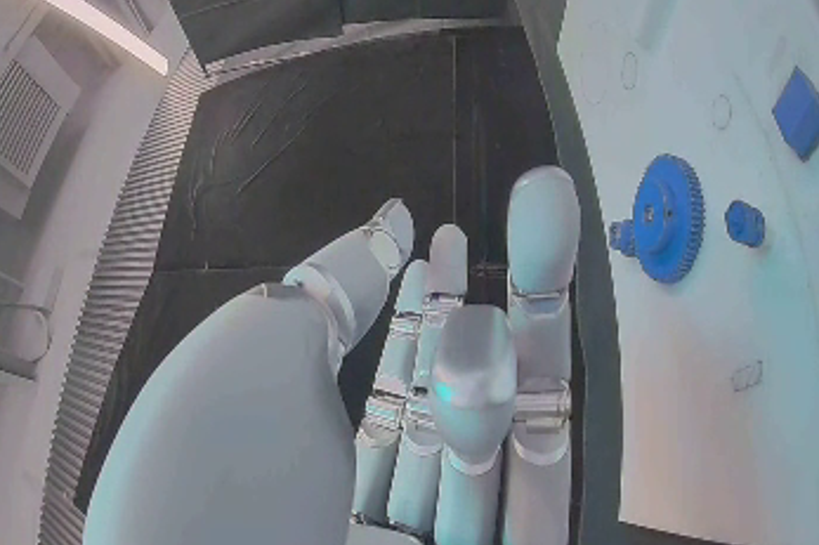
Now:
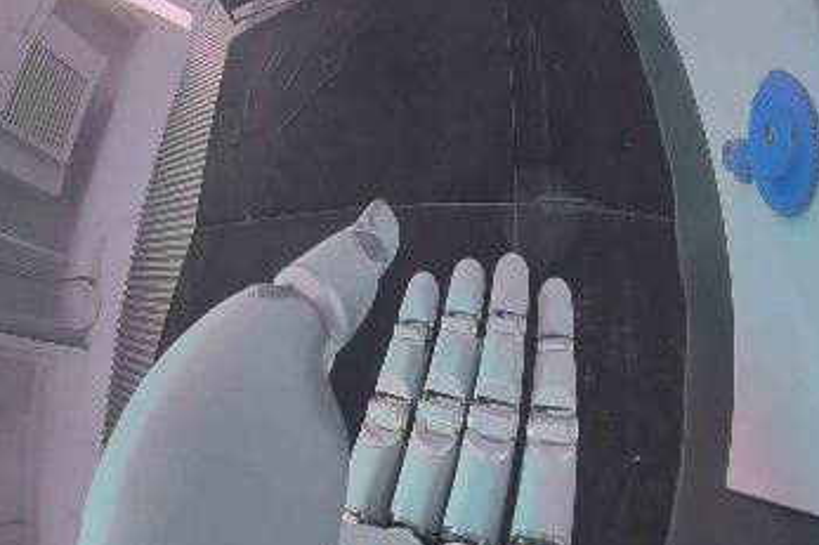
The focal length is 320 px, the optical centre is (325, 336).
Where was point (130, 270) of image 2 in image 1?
[85, 305]
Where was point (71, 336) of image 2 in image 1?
[21, 366]
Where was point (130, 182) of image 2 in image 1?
[92, 218]
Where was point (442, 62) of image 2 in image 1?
[394, 137]
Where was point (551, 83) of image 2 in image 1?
[492, 160]
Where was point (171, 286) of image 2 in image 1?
[124, 327]
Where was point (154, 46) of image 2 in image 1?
[128, 85]
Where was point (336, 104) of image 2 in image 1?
[294, 168]
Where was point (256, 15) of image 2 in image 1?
[227, 72]
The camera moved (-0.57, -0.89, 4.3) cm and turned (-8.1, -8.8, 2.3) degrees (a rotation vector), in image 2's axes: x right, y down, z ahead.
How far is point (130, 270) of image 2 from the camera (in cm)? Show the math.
Match in image 1: (85, 305)
Lens distortion: too large to triangulate
Depth ≈ 133.6 cm
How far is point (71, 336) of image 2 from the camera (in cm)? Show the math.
Match in image 1: (21, 366)
Lens distortion: too large to triangulate
Depth ≈ 151.3 cm
